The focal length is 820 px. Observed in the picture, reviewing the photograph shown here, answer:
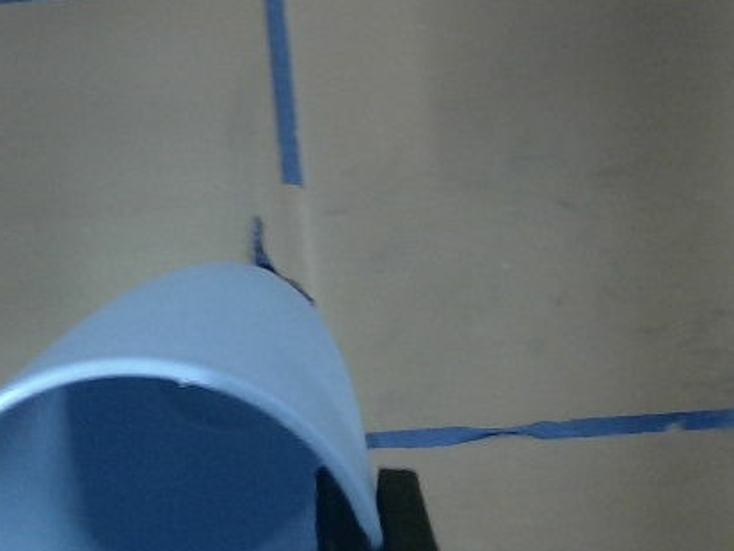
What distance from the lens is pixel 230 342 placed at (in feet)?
0.490

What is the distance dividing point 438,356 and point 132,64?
20.5 cm

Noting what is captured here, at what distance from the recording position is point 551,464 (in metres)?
0.427

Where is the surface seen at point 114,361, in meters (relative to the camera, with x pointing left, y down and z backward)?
(0.040, 0.014, -0.129)

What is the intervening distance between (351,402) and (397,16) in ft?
0.788

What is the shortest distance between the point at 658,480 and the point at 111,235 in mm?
299

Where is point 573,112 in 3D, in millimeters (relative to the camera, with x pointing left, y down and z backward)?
(-96, -76, -388)

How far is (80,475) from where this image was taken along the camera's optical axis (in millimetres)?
190

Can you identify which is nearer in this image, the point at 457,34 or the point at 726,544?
the point at 457,34

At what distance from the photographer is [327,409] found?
153 millimetres

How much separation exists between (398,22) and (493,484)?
0.769 feet

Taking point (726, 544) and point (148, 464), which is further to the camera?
point (726, 544)

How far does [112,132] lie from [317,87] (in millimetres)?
101

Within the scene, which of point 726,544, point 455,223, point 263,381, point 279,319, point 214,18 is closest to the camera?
point 263,381

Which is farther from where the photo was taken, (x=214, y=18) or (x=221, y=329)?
(x=214, y=18)

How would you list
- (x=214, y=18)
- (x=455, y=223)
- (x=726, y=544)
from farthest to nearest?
(x=726, y=544) → (x=455, y=223) → (x=214, y=18)

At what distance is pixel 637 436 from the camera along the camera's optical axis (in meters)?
0.425

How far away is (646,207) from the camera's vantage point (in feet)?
1.307

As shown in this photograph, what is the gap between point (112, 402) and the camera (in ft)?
0.683

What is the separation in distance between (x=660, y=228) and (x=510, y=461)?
13.7cm

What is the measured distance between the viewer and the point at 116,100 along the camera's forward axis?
38.2 cm

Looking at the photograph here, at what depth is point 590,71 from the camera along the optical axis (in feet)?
1.259

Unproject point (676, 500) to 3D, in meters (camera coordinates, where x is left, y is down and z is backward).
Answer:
(-0.155, 0.112, -0.433)
